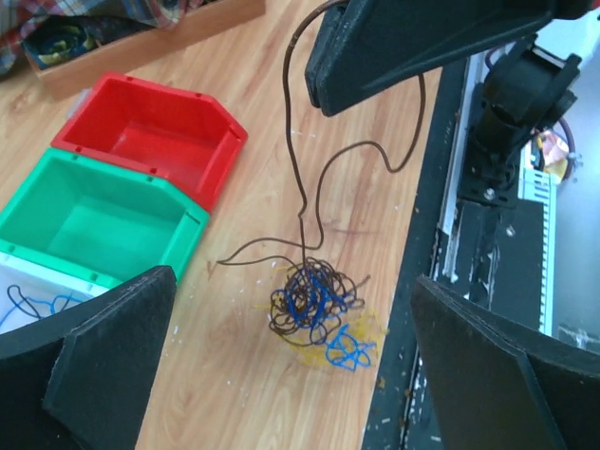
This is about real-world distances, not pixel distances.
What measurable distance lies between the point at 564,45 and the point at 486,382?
0.430m

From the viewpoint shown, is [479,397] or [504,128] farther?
[504,128]

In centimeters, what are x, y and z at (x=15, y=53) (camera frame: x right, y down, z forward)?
(-37.7, -22.7, 53.4)

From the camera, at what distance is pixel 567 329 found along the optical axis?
17.08 inches

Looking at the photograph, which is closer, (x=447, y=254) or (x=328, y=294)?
(x=328, y=294)

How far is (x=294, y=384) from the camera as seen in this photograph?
405 millimetres

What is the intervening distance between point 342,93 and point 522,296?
41.9cm

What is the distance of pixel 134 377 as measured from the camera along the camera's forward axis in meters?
0.114

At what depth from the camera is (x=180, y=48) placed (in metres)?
0.614

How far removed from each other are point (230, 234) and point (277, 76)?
0.852 feet

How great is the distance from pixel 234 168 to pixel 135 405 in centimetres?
42.6

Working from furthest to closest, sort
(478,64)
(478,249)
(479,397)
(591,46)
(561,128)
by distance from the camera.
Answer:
(478,64) → (561,128) → (478,249) → (591,46) → (479,397)

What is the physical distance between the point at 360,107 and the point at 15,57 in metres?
0.469

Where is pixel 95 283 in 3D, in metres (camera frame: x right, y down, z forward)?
(-0.185, 0.053, 0.365)

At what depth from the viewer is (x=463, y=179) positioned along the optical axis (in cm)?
51.6

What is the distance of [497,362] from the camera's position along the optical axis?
8.5 centimetres

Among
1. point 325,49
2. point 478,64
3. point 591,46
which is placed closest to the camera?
point 325,49

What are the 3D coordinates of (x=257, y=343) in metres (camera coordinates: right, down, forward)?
(-0.044, 0.122, 0.422)

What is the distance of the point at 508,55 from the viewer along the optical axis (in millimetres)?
424

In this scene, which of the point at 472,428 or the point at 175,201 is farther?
the point at 175,201

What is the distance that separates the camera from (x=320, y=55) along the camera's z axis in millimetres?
117

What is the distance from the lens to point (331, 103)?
0.119 meters

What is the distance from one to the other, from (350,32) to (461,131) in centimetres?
49.5
